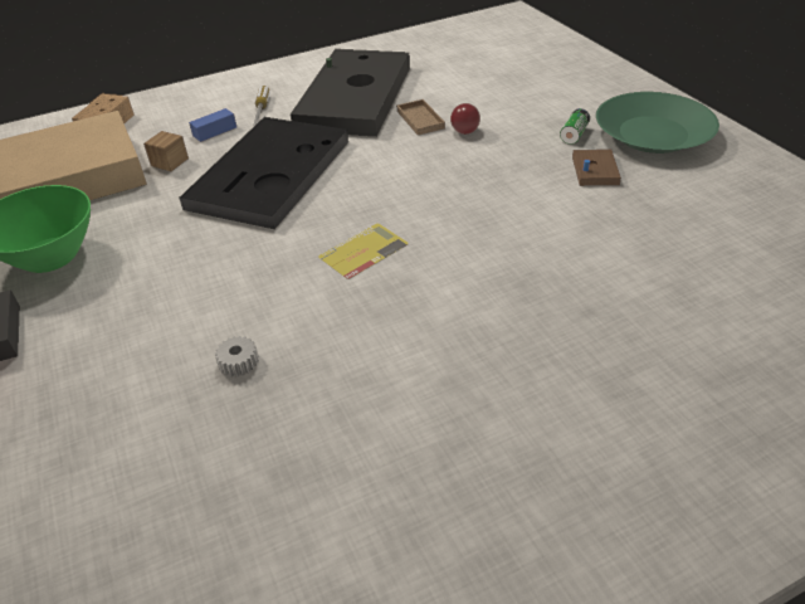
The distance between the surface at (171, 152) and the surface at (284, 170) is 16 cm.
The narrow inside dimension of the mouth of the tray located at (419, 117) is 4 cm.
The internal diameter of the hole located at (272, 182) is 4 cm.
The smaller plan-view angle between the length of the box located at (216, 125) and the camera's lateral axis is 39 degrees.
